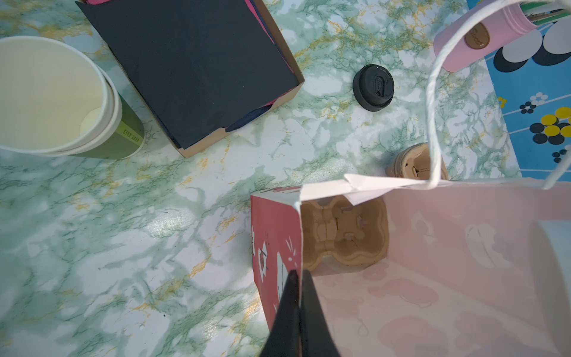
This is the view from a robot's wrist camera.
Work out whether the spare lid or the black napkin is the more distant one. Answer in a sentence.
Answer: As for the spare lid and the black napkin, the farther away is the spare lid.
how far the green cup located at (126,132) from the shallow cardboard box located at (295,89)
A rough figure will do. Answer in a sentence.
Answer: Between the green cup and the shallow cardboard box, the distance is 23 cm.
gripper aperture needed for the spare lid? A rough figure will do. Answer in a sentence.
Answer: Edge to edge, the spare lid spans 9 cm.
